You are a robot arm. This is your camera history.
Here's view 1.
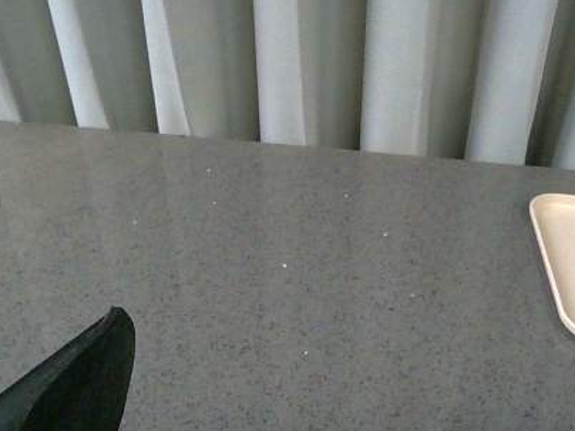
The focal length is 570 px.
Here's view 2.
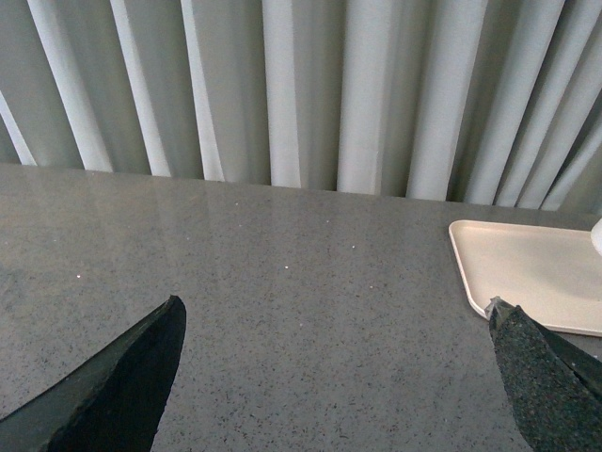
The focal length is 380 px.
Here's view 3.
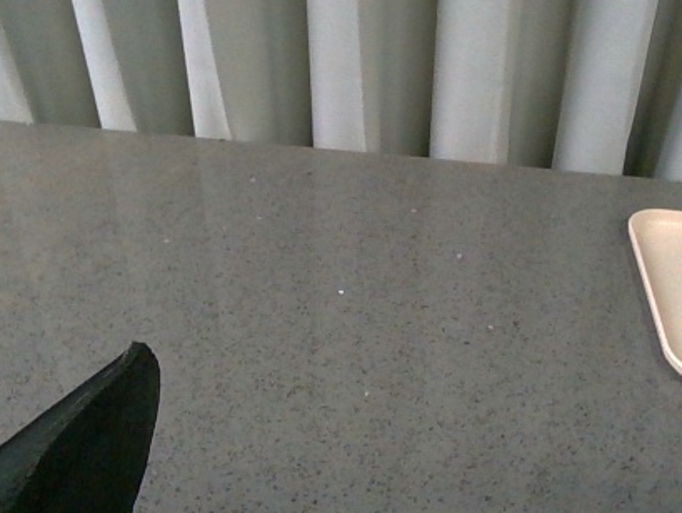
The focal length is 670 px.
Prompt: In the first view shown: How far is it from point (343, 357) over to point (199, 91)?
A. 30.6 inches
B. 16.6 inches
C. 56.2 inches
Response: B

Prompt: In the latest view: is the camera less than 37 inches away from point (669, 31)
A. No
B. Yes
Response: B

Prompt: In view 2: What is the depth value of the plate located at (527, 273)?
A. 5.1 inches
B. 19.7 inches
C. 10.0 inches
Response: B

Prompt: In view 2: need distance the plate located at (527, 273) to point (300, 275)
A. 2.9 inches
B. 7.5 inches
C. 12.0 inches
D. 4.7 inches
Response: C

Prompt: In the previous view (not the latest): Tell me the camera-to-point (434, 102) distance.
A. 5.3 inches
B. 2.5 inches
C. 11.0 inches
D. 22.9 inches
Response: D

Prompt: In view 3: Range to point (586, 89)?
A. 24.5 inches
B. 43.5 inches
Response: A

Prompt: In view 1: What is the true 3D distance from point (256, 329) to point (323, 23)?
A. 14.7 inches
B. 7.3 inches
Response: A

